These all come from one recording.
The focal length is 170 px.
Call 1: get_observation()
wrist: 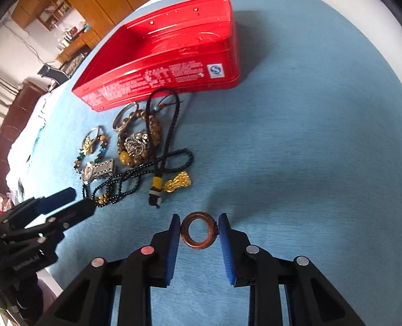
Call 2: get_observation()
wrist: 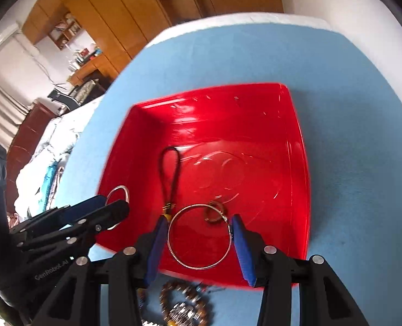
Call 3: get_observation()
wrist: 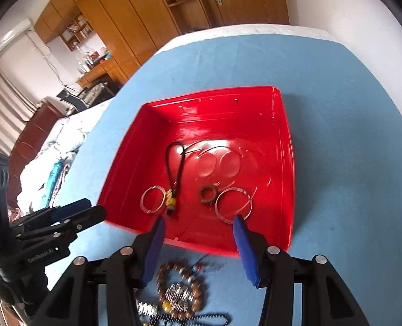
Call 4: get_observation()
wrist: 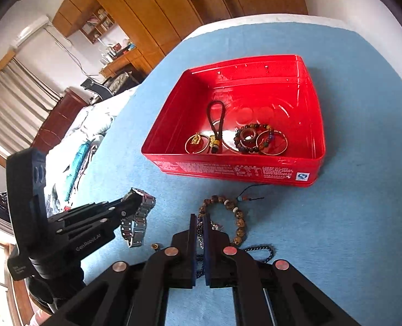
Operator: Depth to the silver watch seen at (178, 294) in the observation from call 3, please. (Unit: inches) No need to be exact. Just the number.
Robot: 6
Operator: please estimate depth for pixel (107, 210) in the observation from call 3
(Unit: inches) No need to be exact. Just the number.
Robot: 8
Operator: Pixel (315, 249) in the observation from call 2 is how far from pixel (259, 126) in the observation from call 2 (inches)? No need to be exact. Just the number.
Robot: 7
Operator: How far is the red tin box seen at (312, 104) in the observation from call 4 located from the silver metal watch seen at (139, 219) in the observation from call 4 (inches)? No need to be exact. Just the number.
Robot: 10
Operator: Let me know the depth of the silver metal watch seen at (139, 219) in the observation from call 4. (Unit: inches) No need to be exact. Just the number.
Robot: 7
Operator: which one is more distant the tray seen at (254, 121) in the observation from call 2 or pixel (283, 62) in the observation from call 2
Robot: pixel (283, 62) in the observation from call 2
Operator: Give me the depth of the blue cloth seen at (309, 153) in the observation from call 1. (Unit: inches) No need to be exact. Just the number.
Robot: 5
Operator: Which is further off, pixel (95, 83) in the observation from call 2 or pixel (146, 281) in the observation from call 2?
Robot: pixel (95, 83) in the observation from call 2
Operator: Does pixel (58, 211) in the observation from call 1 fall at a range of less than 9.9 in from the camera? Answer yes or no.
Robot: yes
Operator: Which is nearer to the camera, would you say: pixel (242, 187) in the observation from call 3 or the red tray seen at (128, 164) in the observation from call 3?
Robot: pixel (242, 187) in the observation from call 3
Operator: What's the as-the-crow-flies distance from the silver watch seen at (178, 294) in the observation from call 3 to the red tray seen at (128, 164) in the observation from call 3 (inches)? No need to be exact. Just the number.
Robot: 8
